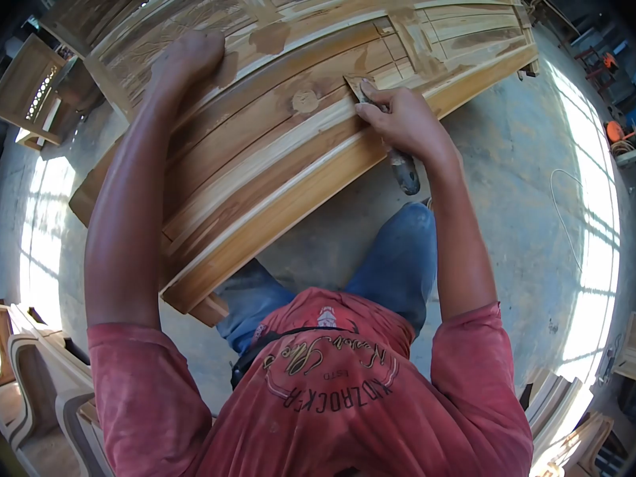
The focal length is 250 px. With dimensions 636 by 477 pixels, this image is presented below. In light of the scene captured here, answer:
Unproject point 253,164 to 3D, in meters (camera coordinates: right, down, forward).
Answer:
(-0.082, -0.094, 0.295)

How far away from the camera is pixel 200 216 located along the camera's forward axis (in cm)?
29.6

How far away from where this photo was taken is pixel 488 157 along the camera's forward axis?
863 mm

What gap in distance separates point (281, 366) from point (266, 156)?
0.281 meters

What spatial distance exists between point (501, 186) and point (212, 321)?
1177 mm

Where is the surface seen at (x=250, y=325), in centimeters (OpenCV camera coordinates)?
(-14.8, 18.8, 49.8)

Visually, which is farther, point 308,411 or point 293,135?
point 293,135

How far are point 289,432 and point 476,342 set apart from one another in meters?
0.234

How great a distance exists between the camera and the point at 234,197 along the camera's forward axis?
12.00 inches

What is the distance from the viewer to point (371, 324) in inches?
18.11

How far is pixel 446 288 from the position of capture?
290 millimetres

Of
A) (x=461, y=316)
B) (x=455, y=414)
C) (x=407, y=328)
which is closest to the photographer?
(x=455, y=414)

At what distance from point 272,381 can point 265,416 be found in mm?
63

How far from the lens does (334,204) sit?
2.720 ft

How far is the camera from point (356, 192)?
0.835 meters

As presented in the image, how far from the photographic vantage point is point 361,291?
53.6 centimetres

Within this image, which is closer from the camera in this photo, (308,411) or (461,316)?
(308,411)

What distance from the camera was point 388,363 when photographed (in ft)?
0.966

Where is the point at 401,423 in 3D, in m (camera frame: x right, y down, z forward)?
(0.083, 0.178, 0.178)

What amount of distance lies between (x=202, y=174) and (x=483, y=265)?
36.2 centimetres

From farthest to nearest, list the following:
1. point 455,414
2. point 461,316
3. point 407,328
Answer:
point 407,328
point 461,316
point 455,414

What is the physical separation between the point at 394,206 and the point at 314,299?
0.481 meters
